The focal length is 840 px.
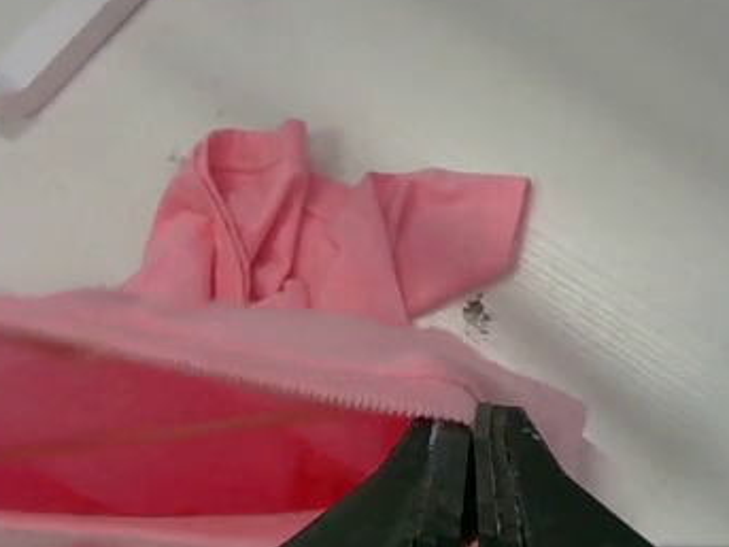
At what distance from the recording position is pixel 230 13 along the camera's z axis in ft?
1.713

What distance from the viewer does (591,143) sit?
16.76 inches

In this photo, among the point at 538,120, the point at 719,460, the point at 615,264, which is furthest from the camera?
the point at 538,120

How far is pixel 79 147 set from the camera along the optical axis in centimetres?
51.5

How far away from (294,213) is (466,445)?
33.5 centimetres

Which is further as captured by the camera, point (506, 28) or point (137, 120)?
point (137, 120)

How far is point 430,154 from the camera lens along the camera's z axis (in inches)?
17.70

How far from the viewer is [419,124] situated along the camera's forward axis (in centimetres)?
45.8

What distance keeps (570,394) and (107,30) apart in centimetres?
35.6

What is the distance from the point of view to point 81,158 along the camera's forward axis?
0.512 meters

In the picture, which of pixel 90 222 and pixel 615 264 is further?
pixel 90 222

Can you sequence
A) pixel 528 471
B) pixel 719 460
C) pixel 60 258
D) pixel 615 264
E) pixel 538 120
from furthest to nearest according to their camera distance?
pixel 60 258 > pixel 538 120 > pixel 615 264 > pixel 719 460 > pixel 528 471

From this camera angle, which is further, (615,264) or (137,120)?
(137,120)

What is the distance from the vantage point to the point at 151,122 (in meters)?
0.508

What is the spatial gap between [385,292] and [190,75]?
19.8 cm

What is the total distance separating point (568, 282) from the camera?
0.402 m

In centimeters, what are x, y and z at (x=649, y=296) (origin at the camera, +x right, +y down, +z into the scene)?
(13.6, 1.1, 38.8)

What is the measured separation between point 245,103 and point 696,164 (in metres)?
0.253

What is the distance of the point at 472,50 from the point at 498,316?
0.157m

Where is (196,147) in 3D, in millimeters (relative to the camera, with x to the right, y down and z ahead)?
(-86, -65, 453)

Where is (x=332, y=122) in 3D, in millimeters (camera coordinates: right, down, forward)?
(-16, -83, 474)

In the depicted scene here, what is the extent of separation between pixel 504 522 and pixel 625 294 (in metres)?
0.322

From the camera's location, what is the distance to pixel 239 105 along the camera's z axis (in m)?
0.495
